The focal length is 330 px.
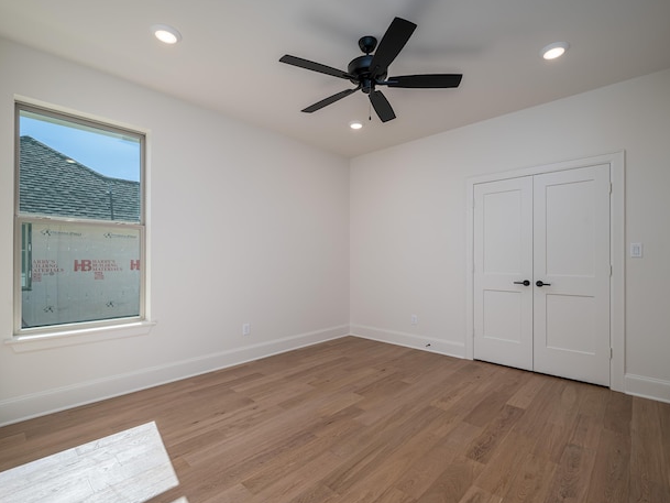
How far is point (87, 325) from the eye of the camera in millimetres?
2933

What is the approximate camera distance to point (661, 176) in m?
2.81

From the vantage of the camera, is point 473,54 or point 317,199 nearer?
point 473,54

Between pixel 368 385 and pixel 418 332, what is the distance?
1.51 m

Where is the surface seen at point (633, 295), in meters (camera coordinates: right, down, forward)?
(2.68, 0.39, 2.93)

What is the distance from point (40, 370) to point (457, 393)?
3.44 meters

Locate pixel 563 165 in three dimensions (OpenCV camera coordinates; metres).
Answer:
(2.31, -0.87, 3.30)

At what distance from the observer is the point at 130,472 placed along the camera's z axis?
76.2 inches

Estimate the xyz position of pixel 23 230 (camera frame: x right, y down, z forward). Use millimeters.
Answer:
(-2443, -164, 2650)

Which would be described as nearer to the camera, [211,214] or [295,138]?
[211,214]

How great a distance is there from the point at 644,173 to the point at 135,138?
4.69 metres

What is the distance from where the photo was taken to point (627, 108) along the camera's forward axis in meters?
2.97

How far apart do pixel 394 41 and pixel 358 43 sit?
2.10 feet

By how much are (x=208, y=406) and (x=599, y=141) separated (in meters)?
4.28

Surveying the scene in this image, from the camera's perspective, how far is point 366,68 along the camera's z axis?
7.68ft

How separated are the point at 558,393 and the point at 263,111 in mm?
4033

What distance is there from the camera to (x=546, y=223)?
341cm

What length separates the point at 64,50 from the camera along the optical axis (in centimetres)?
263

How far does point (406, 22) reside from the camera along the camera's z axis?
1.76 m

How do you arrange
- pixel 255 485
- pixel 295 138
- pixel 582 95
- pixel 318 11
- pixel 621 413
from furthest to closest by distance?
1. pixel 295 138
2. pixel 582 95
3. pixel 621 413
4. pixel 318 11
5. pixel 255 485

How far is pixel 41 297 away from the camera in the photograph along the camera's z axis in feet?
8.97

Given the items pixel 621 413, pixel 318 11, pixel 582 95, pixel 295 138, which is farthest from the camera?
pixel 295 138

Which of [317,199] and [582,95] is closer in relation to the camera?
[582,95]
